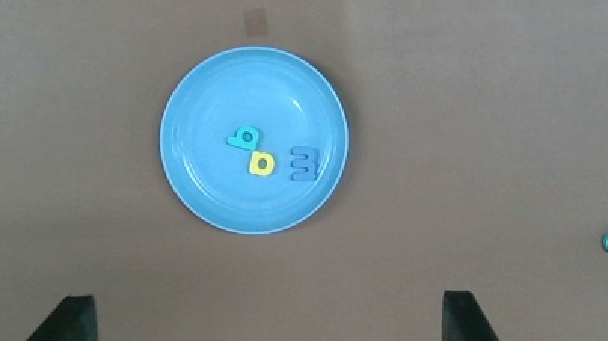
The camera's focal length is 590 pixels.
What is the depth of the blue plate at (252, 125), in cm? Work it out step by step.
Physical span ≈ 19.8 cm
Opposite edges: (160, 140), (347, 140)
Span in pixels = 347 − 160 = 187 px
Distance from the camera = focal length × physical span / span in pixels = 590 × 19.8 / 187 = 62.5 cm
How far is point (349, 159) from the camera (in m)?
0.641
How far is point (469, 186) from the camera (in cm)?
64.2
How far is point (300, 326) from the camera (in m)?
0.635
